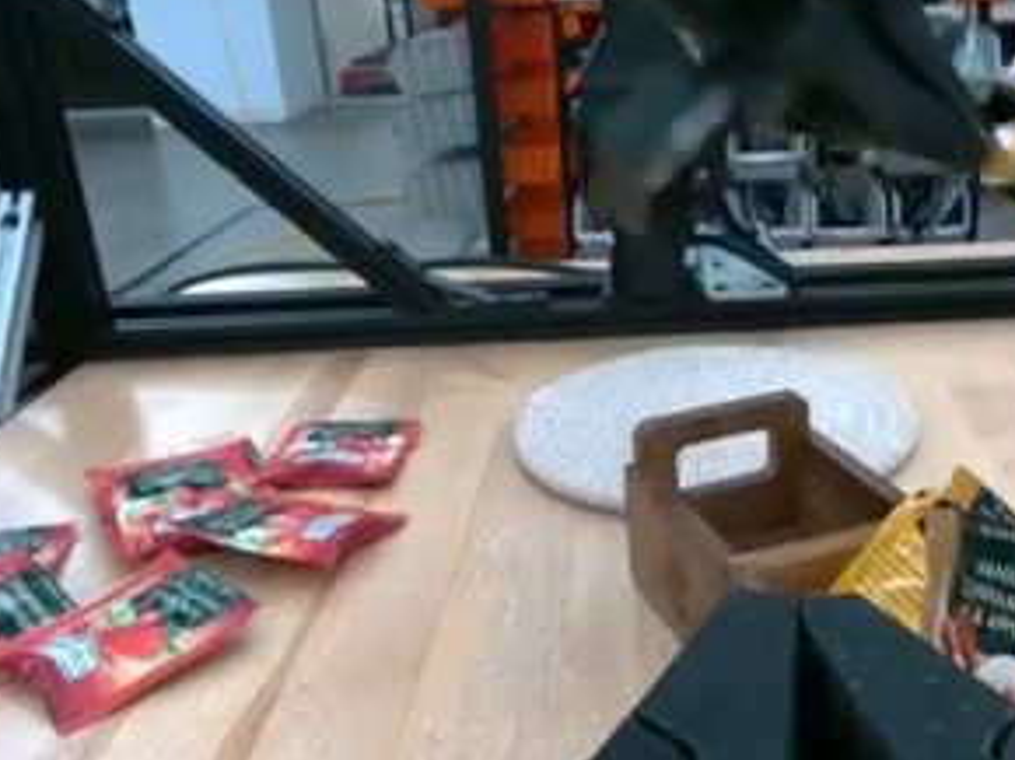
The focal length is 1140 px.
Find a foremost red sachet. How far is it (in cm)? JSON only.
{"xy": [169, 614], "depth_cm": 41.0}
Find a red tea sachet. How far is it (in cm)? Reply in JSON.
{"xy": [334, 453], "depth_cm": 54.9}
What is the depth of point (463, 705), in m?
0.373
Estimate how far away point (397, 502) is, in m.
0.512
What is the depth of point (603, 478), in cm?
51.3
